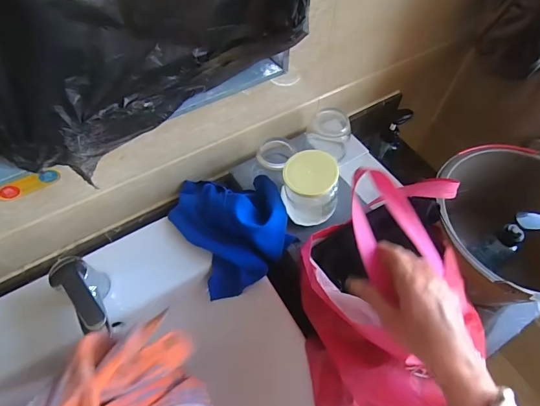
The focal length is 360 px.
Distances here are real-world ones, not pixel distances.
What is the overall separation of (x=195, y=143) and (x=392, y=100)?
0.46 m

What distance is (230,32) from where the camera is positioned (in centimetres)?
43.9

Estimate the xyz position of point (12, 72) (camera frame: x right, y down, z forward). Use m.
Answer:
(-0.239, -0.121, 0.337)

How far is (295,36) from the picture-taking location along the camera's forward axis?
17.39 inches

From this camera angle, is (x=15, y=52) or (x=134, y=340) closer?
(x=15, y=52)

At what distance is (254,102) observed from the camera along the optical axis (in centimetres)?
61.5

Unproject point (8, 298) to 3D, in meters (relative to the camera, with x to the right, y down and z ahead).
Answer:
(-0.390, 0.142, 0.539)

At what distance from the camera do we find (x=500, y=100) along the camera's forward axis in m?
0.69

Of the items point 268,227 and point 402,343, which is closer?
point 402,343

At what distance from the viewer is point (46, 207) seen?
1.737ft

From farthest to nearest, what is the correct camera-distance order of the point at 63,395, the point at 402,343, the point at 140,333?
the point at 140,333 → the point at 402,343 → the point at 63,395

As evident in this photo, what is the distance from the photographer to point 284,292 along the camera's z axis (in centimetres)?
55.3

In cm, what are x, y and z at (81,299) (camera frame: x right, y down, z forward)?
(-22.0, 11.3, 42.3)

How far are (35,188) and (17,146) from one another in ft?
0.38

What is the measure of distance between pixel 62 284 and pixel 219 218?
0.22 meters

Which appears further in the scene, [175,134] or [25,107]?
[175,134]

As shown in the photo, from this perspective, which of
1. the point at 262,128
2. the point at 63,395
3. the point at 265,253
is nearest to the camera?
the point at 63,395

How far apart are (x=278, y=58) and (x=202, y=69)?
11.7 centimetres

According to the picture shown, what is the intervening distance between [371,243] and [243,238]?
0.19 m

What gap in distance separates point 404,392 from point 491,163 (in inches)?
20.41

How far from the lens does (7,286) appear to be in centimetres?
57.8

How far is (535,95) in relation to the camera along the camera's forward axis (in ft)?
2.11

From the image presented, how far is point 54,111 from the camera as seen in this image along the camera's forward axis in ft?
1.29
